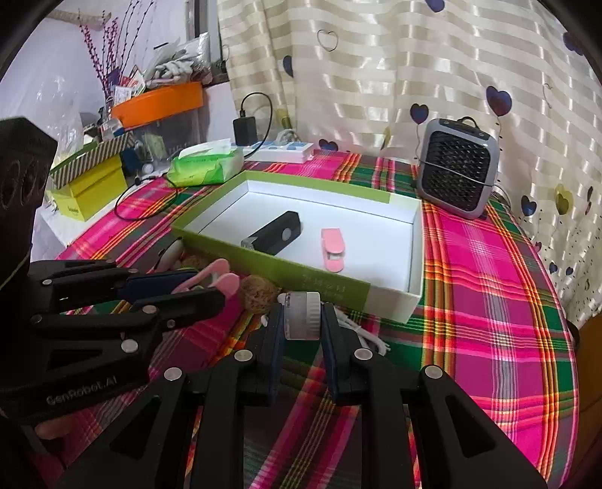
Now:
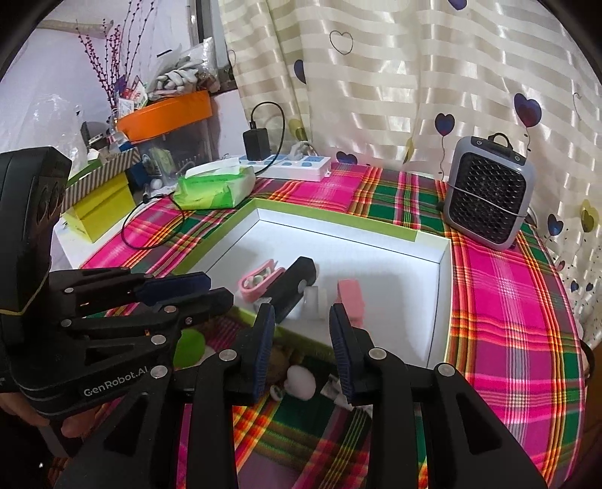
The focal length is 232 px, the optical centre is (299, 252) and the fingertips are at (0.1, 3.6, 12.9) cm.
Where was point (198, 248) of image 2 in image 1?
[191, 212]
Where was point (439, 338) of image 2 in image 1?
[416, 278]
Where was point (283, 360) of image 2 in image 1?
[274, 288]
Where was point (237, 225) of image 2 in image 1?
[228, 193]
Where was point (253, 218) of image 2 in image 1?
[242, 189]
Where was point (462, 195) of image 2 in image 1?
[432, 169]
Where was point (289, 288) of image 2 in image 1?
[277, 233]
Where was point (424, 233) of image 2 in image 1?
[398, 195]
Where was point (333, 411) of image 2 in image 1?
[318, 348]
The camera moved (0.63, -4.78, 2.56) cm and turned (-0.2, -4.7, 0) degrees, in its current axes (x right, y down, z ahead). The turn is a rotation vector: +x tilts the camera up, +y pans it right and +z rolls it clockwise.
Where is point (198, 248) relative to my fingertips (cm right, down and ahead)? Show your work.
In image 1: (191, 212)
Lens distortion: too large to triangulate
Depth by eye ≈ 22.6 cm
Right of the camera ≈ -10.6 cm
Down from the camera ≈ -0.4 cm
From the fingertips = (right, down, depth) − fingertips = (-10.6, -0.4, 22.6) − (0.1, 3.6, 12.9) = (-10.7, -4.0, 9.7) cm
If I closed now, would that point be between the fingertips? no
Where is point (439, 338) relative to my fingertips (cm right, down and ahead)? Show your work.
In image 1: (416, 278)
Lens distortion: too large to triangulate
Depth by eye ≈ 14.6 cm
Right of the camera ≈ 10.7 cm
Down from the camera ≈ 6.6 cm
From the fingertips = (right, down, depth) − fingertips = (10.7, 6.6, 14.6) − (0.1, 3.6, 12.9) = (10.6, 3.0, 1.7) cm
If I closed now, would that point be between the fingertips? no
